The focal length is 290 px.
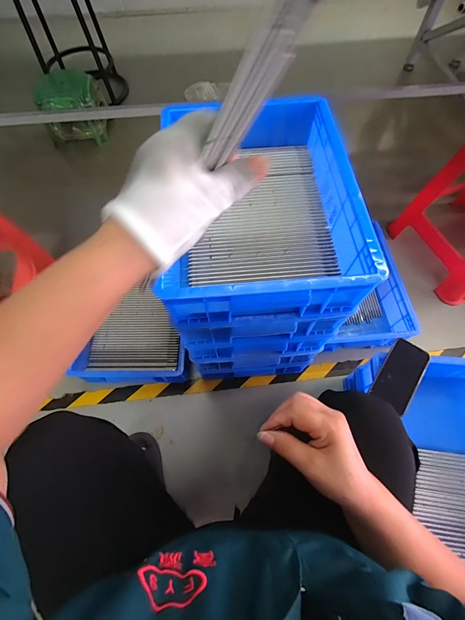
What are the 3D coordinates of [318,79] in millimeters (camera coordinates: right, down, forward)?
(532, -1424, 1784)

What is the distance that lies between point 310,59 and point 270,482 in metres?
2.21

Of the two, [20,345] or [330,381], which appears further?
[330,381]

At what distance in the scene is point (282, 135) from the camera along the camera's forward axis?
59.3 centimetres

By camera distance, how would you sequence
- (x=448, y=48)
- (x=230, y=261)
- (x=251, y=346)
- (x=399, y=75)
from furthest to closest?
(x=399, y=75)
(x=448, y=48)
(x=251, y=346)
(x=230, y=261)

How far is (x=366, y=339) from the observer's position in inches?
31.11

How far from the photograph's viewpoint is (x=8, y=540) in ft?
0.59

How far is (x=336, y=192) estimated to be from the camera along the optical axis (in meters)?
0.48

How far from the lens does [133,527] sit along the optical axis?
15.44 inches

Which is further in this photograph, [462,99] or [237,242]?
[462,99]

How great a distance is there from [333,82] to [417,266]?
144.8cm

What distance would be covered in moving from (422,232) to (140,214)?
1017 millimetres

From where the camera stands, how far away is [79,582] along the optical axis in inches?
12.33

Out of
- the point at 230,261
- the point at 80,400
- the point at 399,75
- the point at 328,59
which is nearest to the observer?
the point at 230,261

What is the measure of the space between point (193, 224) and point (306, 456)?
249 mm

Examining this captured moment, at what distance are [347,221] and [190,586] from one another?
0.46 metres

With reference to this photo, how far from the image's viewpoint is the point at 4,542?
0.573ft

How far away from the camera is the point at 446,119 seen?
1241mm

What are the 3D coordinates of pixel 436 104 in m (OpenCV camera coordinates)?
(0.935, -0.942, 1.324)

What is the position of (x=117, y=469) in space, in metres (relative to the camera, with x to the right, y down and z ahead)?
(-0.166, 0.231, 0.419)

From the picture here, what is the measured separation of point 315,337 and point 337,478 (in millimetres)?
311

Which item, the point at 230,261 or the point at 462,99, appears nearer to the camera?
the point at 230,261

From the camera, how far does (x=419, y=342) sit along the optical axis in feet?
3.85
